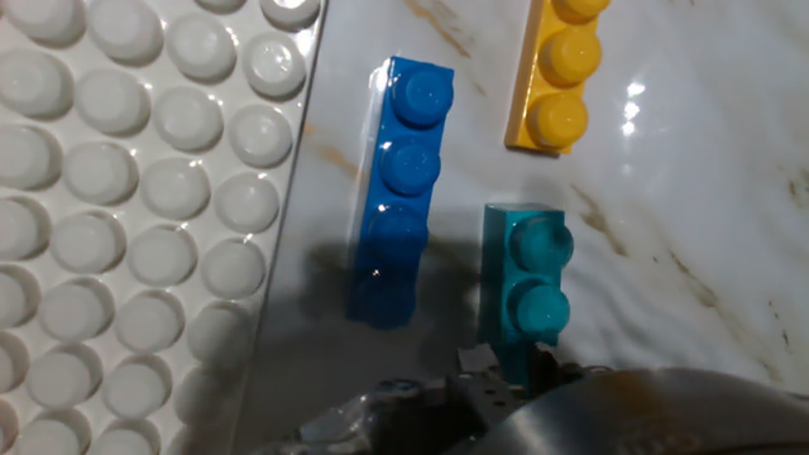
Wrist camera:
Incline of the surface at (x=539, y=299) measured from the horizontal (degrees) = 16 degrees
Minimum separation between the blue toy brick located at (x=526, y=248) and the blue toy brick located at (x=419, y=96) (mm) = 40 mm
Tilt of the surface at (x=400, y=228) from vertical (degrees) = 84 degrees
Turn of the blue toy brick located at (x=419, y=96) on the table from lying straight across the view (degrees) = 79 degrees
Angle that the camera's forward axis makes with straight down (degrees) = 13 degrees
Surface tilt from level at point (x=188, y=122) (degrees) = 5 degrees
